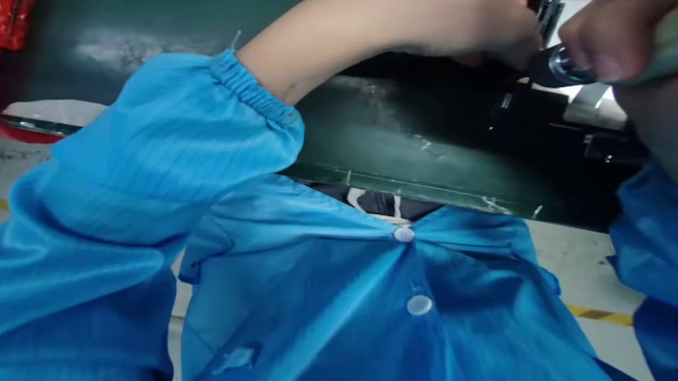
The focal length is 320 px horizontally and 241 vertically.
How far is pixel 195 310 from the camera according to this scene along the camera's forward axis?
41.0 cm

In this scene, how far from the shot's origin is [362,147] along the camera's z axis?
0.226 m

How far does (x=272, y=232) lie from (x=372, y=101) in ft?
0.806

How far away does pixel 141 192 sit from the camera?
147 mm

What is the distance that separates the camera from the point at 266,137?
0.510ft

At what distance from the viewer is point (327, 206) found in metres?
0.388

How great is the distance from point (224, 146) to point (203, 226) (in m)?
0.306

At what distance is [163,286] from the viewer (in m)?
0.241

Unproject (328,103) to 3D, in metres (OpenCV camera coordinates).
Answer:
(-0.006, -0.078, 0.211)

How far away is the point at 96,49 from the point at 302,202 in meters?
0.288

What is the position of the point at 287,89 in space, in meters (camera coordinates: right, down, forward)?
(-0.021, -0.057, 0.127)

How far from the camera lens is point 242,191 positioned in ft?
1.292

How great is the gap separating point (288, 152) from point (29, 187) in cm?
15.8

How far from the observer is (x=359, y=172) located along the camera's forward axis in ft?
0.762

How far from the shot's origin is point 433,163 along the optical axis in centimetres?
23.6

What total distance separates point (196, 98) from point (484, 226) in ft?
1.327

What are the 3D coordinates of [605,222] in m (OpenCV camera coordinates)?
(0.182, 0.023, 0.271)
